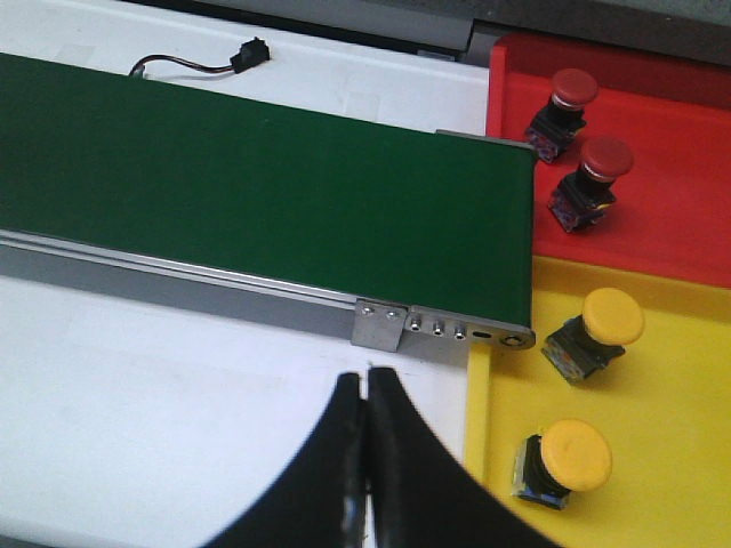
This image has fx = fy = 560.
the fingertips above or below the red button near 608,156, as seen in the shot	below
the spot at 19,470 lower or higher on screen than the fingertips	lower
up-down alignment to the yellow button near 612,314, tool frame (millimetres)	82 down
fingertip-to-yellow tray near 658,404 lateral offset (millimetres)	203 to the right
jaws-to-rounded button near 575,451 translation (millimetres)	110 to the right, 131 down, 151 forward
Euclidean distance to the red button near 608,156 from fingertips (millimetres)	362
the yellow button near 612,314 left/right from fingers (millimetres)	149 to the right
